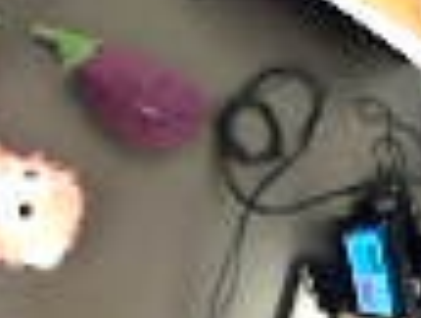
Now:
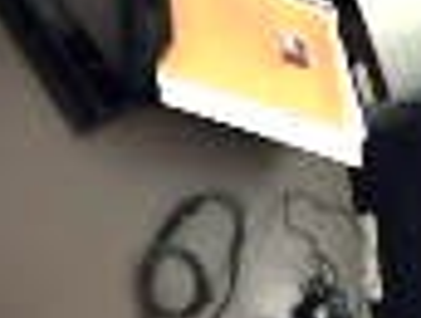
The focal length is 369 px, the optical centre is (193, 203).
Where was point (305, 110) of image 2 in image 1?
[393, 15]
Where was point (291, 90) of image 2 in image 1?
out of view
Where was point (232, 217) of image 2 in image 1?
[312, 99]
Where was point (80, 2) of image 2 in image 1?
out of view
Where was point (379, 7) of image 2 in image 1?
out of view
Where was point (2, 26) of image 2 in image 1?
out of view
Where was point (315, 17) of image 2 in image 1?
out of view
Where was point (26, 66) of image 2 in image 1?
out of view
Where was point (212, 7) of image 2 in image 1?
out of view
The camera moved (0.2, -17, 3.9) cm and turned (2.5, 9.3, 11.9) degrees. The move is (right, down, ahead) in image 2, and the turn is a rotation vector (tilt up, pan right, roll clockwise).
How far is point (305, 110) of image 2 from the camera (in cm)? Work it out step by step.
Match in image 1: (393, 15)
Lens distortion: too large to triangulate
Depth by eye ≈ 45.5 cm
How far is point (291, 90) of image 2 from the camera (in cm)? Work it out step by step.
Match in image 1: out of view, so can't triangulate
Depth by eye ≈ 45.4 cm
